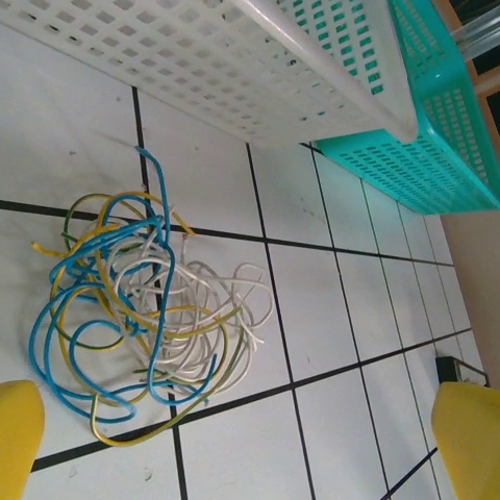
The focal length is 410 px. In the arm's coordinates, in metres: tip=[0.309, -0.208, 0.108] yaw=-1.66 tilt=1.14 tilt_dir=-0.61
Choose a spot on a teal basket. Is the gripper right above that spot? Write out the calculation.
Teal basket: pixel (446, 172)
Where the gripper would land: (42, 420)
Offset right in the picture ≈ 0.316 m
Offset up in the picture ≈ 0.240 m
Picture right, in the arm's axes = (cos(yaw), sin(yaw)) = (cos(-1.66), sin(-1.66)) = (-0.089, -0.996)
Picture up, in the arm's axes = (-sin(yaw), cos(yaw)) = (0.996, -0.089)
Move = offset right × picture right + offset up × picture up = 0.316 × (-0.089, -0.996) + 0.240 × (0.996, -0.089) = (0.211, -0.336) m
New position = tip + move = (0.309, -0.208) + (0.211, -0.336) = (0.520, -0.544) m
Distance to move = √(0.211² + (-0.336)²) = 0.397 m
Lined up (within 0.02 m)? 0.397 ≥ 0.02, so no
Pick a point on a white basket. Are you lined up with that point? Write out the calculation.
White basket: pixel (266, 83)
Where the gripper would land: (42, 420)
Offset right in the picture ≈ 0.050 m
Offset up in the picture ≈ 0.160 m
Picture right, in the arm's axes = (cos(yaw), sin(yaw)) = (cos(-1.66), sin(-1.66)) = (-0.089, -0.996)
Picture up, in the arm's axes = (-sin(yaw), cos(yaw)) = (0.996, -0.089)
Move = offset right × picture right + offset up × picture up = 0.050 × (-0.089, -0.996) + 0.160 × (0.996, -0.089) = (0.155, -0.064) m
New position = tip + move = (0.309, -0.208) + (0.155, -0.064) = (0.464, -0.272) m
Distance to move = √(0.155² + (-0.064)²) = 0.168 m
Lined up (within 0.02 m)? 0.168 ≥ 0.02, so no
